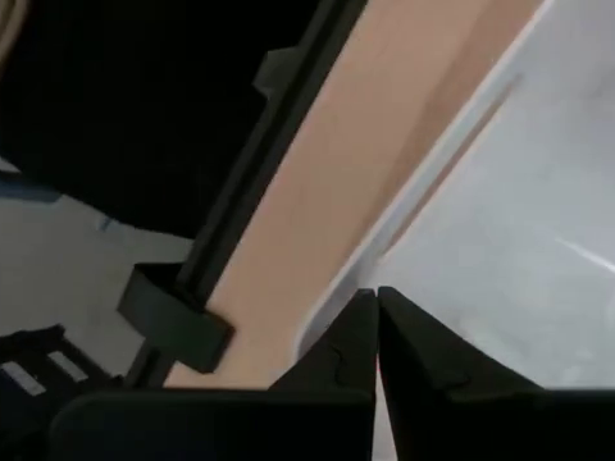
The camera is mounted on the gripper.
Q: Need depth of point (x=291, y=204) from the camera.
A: Somewhere near 18.2 cm.
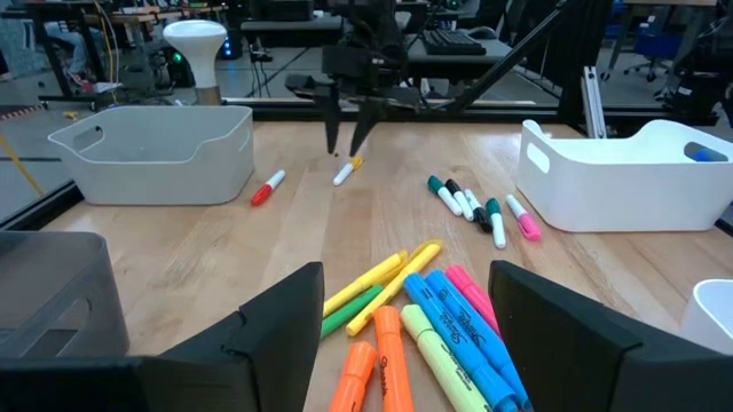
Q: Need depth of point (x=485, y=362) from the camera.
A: Somewhere near 23.5 cm.
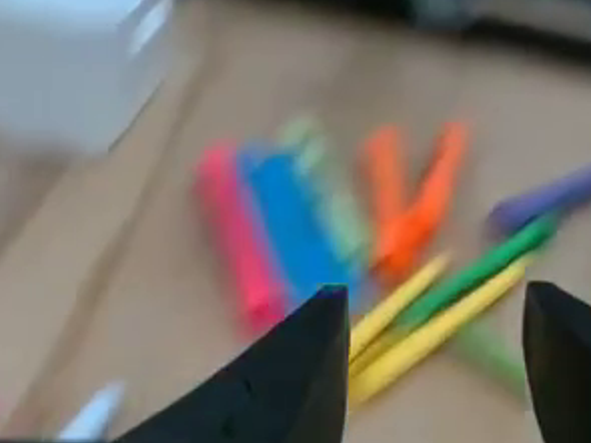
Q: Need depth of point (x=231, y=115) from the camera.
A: Somewhere near 42.1 cm.
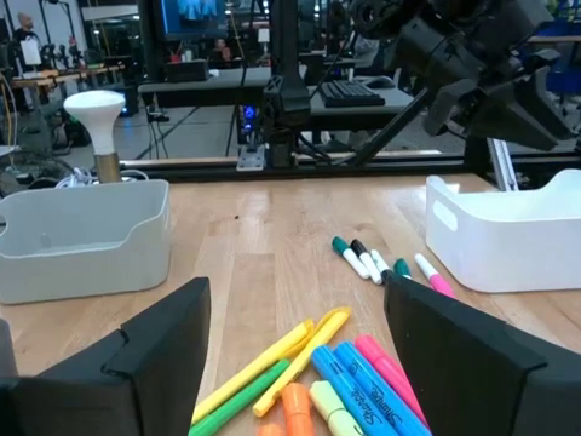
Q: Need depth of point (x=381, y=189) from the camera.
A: Somewhere near 69.5 cm.
